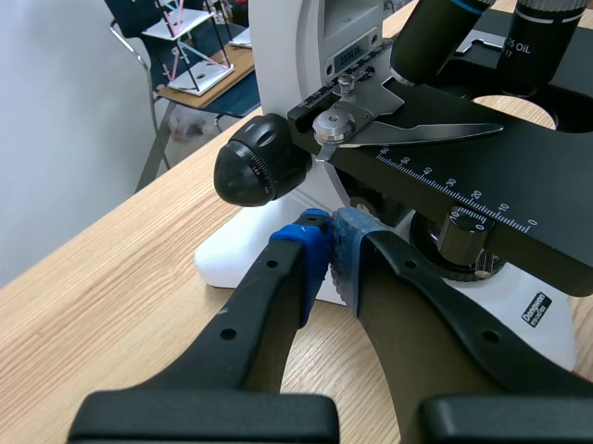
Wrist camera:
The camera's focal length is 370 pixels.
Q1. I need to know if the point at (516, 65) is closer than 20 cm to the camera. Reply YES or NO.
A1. YES

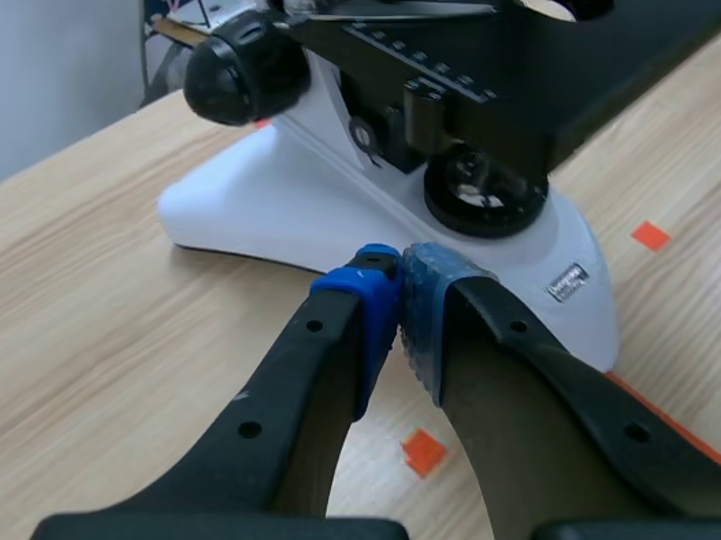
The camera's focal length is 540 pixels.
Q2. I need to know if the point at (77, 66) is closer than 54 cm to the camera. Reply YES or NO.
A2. NO

